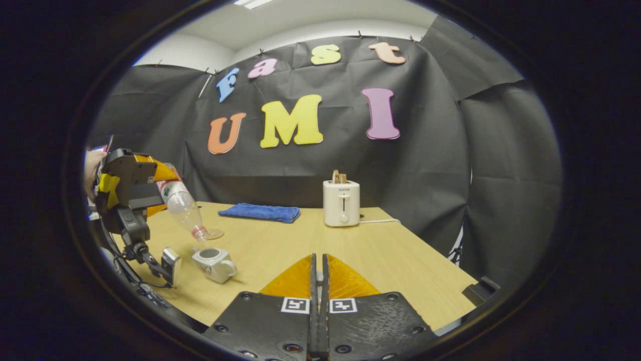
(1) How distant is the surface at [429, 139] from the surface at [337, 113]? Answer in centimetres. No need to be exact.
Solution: Around 46 cm, point to point.
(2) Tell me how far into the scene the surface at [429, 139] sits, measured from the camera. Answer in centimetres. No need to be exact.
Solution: Looks like 58 cm.
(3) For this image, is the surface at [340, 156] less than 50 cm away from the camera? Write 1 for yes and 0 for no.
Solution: 0
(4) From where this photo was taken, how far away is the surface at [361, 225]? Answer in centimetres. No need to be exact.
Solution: The camera is 54 cm from the surface at [361, 225].
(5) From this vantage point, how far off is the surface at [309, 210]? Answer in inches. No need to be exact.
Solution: Around 30 in.
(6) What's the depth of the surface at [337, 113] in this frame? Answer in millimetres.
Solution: Roughly 708 mm from the viewpoint.
